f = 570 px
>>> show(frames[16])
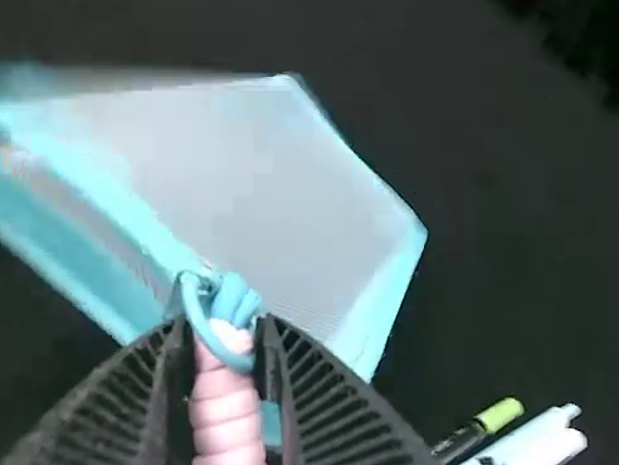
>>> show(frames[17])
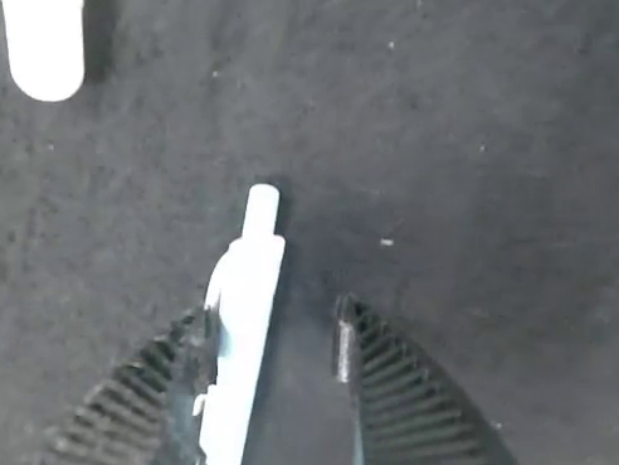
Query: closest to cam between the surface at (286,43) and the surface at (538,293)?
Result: surface at (286,43)
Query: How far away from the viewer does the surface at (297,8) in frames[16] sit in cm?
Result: 36.5
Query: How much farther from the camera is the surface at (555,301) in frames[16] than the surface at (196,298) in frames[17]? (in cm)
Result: 21.0
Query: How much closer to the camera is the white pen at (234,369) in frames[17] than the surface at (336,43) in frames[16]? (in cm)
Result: 24.1
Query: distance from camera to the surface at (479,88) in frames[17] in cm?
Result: 11.0
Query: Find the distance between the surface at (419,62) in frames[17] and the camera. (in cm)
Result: 10.7
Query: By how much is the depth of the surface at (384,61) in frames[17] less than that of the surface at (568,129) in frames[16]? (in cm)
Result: 28.5
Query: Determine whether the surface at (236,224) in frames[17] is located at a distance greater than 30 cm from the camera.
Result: No
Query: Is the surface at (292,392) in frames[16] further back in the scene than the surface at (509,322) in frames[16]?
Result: No
